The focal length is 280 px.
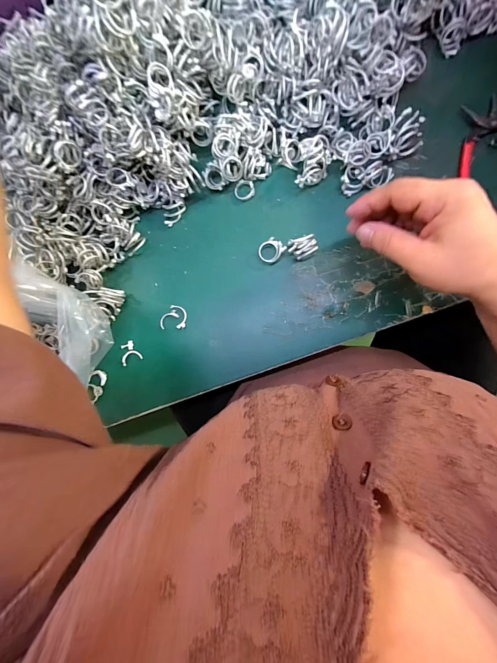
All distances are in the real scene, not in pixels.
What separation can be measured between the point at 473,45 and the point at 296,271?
30.3 cm

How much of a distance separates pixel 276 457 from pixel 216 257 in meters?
0.227

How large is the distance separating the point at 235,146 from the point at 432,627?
1.200 ft

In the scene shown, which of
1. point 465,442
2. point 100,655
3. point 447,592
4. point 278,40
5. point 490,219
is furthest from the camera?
point 278,40

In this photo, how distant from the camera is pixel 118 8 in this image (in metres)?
0.225

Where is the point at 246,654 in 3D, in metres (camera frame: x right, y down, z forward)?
(-0.001, 0.118, 0.101)

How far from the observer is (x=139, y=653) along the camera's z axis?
0.313 feet

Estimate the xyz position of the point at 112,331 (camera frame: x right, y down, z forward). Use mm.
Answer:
(-157, 0, 317)

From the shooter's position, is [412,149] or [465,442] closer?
[465,442]

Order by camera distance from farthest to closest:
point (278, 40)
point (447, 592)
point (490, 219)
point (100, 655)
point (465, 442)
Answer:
point (278, 40) → point (490, 219) → point (465, 442) → point (447, 592) → point (100, 655)

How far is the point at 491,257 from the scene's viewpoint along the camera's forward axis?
17.7cm

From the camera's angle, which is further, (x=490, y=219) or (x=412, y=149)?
(x=412, y=149)

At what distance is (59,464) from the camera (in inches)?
5.09

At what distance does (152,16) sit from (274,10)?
0.141 metres

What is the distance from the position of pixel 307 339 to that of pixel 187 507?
8.10 inches

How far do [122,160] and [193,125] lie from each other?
0.082 m

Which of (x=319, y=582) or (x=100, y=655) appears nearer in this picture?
(x=100, y=655)

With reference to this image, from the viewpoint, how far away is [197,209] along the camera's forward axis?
0.317m

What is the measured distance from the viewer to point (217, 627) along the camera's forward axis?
0.345 feet

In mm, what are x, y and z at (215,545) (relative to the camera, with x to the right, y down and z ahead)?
(-15, 97, 126)

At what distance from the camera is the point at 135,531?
11.5 cm

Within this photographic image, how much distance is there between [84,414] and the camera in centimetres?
16.7

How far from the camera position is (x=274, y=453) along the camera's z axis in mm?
162
